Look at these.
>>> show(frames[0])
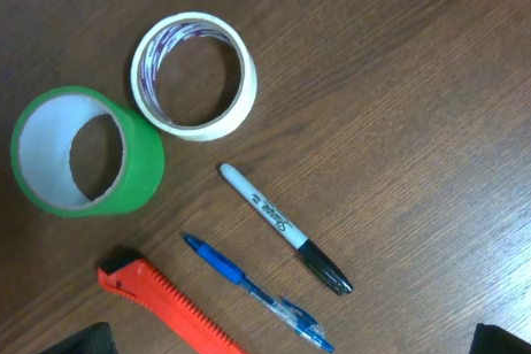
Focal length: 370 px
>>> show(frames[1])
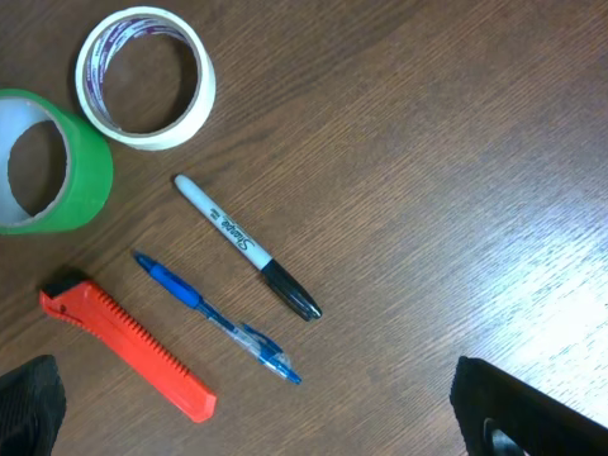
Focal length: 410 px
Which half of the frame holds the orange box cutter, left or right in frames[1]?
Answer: left
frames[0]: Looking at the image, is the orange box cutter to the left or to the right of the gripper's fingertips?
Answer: left
